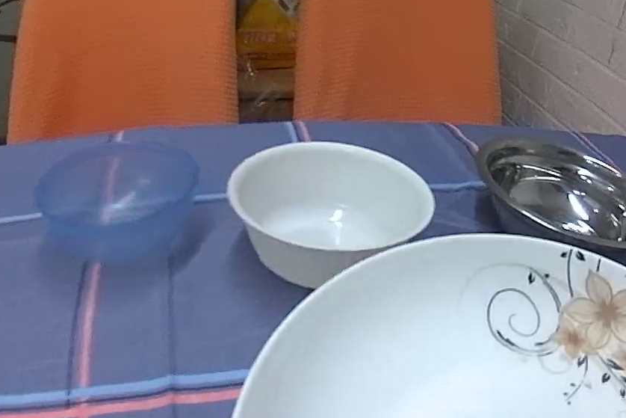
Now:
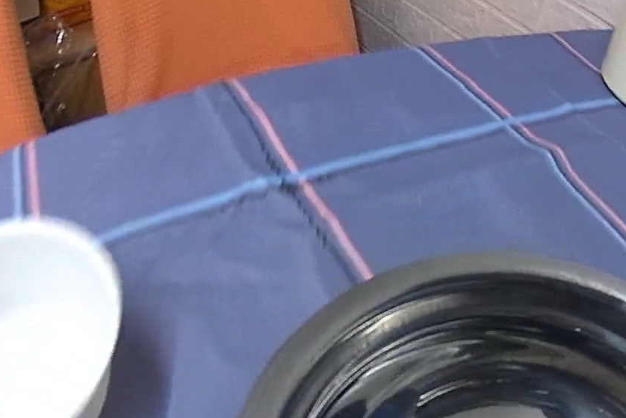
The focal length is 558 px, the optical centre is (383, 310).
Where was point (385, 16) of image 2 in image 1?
[523, 121]
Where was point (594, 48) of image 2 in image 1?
out of view
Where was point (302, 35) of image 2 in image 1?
[459, 120]
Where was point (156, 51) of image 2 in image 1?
[342, 104]
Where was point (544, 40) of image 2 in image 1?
out of view
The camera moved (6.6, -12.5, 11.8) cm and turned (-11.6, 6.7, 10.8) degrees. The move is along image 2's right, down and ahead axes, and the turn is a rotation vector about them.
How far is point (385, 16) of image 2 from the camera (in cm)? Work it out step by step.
Match in image 1: (523, 121)
Lens distortion: too large to triangulate
Estimated depth ≈ 90.0 cm
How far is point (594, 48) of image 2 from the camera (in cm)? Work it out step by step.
Match in image 1: out of view, so can't triangulate
Estimated depth ≈ 46.4 cm
